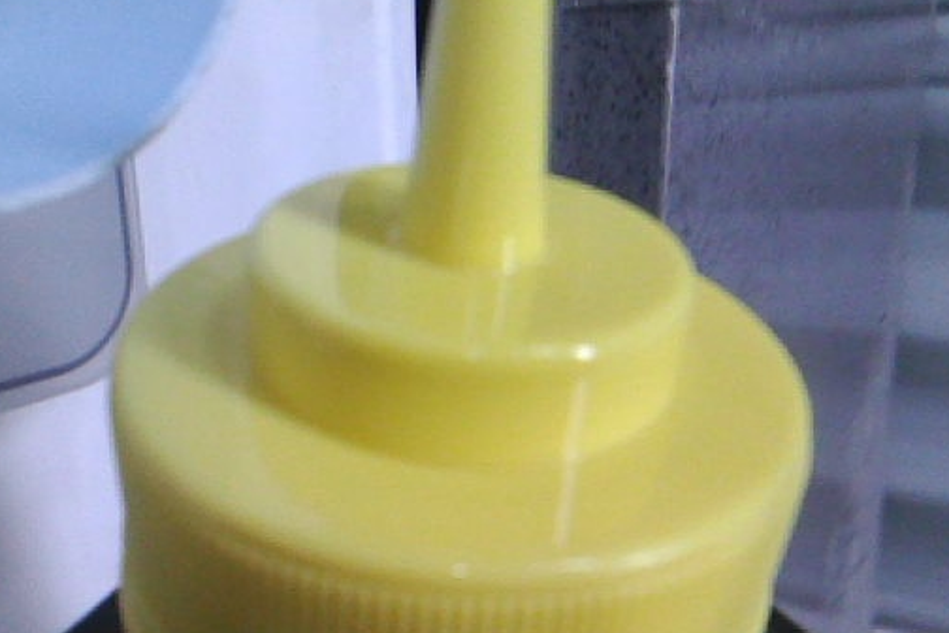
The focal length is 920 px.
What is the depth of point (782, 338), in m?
0.46
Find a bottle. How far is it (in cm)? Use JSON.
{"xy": [466, 462], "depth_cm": 6.9}
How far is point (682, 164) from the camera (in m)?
0.30
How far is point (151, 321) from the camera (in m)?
0.08
